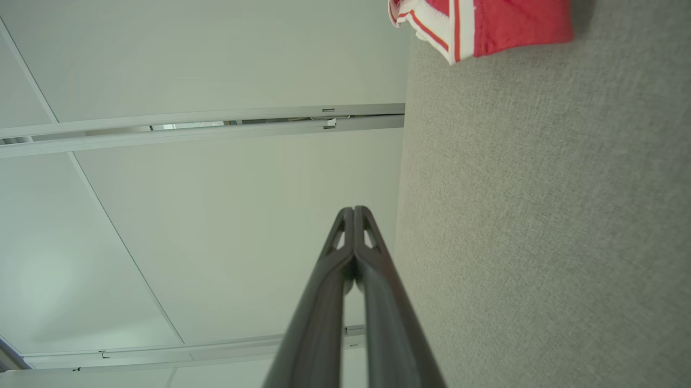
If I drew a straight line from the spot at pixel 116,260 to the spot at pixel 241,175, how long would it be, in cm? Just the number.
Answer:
59.8
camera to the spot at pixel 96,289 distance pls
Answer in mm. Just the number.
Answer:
1004
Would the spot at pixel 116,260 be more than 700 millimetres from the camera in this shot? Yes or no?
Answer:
Yes.
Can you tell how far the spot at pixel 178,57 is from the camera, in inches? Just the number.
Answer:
26.1
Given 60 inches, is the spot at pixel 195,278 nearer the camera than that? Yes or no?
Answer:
Yes.
